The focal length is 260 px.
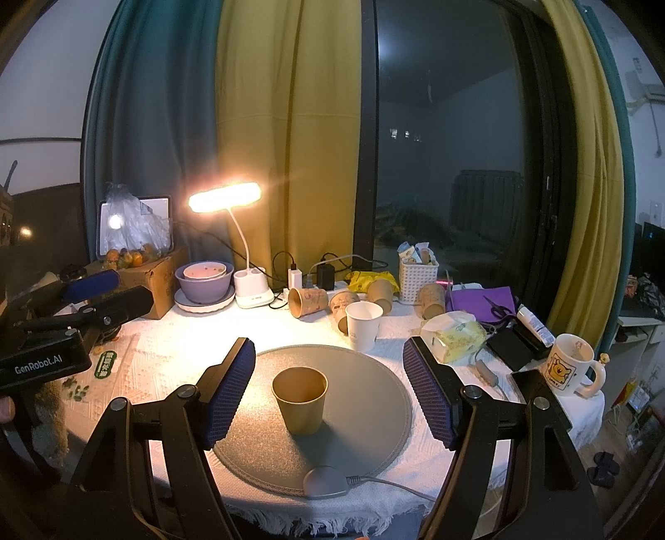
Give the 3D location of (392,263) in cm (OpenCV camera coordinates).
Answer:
(20.3, -2.6, 80.0)

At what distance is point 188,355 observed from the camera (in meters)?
0.430

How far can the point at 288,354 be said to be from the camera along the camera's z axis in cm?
46.7

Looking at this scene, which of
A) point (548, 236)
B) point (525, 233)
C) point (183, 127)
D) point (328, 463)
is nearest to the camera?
point (328, 463)

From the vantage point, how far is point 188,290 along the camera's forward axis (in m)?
0.582

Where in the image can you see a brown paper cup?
(299, 398)

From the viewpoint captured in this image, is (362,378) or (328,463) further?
(362,378)

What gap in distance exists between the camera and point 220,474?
21.7 centimetres

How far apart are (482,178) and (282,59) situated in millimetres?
811

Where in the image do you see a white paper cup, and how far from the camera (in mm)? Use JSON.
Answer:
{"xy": [363, 324], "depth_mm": 454}

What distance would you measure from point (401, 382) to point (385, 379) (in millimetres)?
27

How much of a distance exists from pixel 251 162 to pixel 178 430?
0.617 m

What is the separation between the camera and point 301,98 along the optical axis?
0.518 meters

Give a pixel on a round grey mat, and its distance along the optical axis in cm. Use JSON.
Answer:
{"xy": [370, 385], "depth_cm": 38.6}

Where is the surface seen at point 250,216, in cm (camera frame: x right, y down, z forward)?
(-20.0, -14.2, 62.1)

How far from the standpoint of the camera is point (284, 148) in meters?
0.596

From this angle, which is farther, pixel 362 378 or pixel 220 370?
pixel 362 378

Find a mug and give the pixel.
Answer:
(572, 366)

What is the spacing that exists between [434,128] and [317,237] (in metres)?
0.549

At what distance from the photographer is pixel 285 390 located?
1.007 ft

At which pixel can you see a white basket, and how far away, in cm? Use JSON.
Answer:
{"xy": [418, 272], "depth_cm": 63.6}

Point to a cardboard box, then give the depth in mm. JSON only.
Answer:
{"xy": [154, 278], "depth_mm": 503}

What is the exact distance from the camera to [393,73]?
623 millimetres
